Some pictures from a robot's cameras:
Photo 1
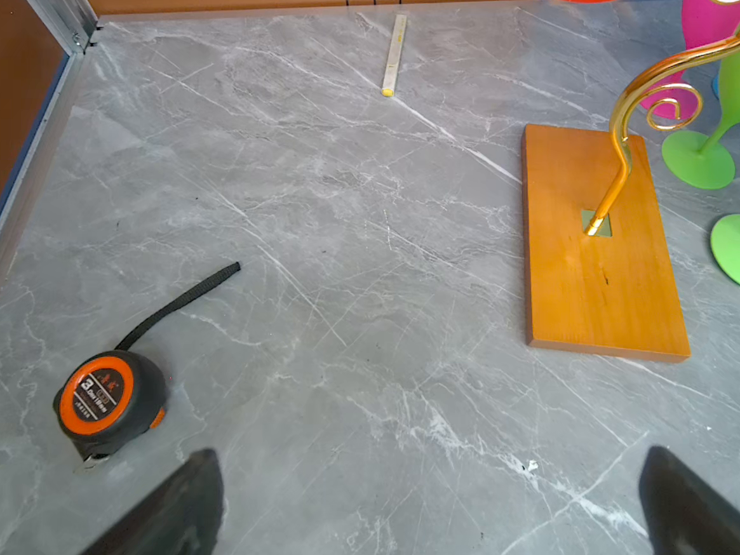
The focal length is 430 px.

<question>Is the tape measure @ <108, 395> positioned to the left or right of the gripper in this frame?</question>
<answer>Left.</answer>
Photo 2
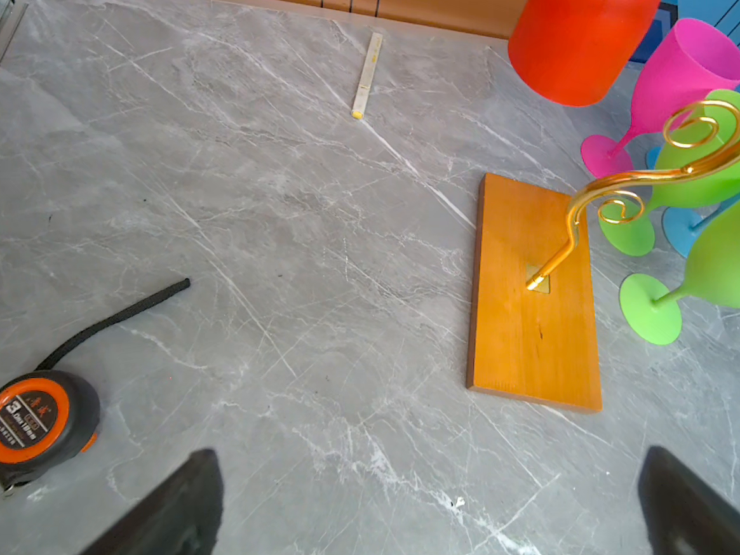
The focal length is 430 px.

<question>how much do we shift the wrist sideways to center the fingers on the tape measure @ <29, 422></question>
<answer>Left 24.1 centimeters.</answer>
